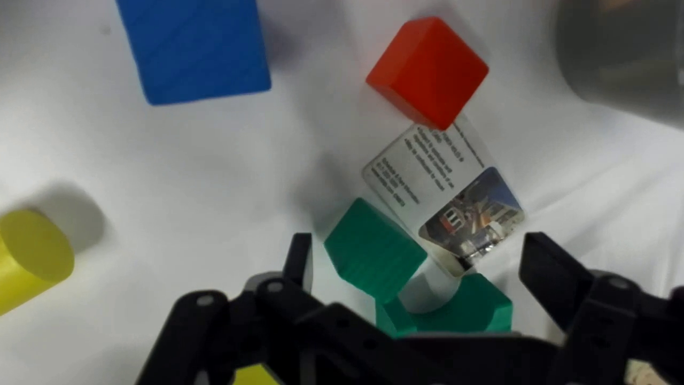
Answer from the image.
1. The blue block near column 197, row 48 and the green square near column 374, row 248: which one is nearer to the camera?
the blue block
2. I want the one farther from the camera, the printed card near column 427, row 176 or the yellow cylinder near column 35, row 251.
the printed card
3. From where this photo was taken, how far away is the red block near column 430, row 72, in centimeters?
~13.8 centimeters
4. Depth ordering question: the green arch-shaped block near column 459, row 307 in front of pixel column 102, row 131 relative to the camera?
no
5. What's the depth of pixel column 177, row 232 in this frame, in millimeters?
~165 millimeters
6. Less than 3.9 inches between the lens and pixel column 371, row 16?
no
